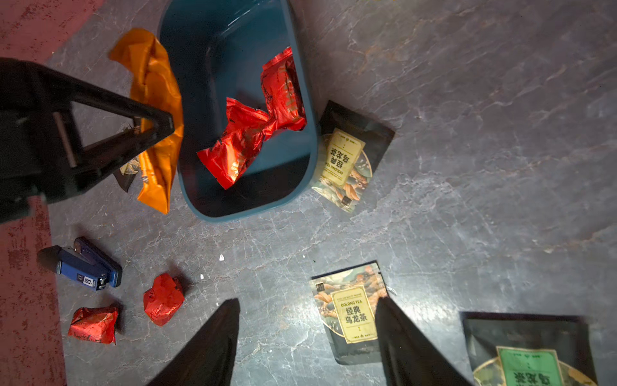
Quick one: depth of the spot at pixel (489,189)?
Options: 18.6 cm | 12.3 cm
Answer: 18.6 cm
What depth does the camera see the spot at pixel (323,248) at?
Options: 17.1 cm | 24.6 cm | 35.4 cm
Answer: 24.6 cm
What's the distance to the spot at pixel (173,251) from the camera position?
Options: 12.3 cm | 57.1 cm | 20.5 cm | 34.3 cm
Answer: 34.3 cm
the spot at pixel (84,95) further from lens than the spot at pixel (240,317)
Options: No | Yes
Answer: No
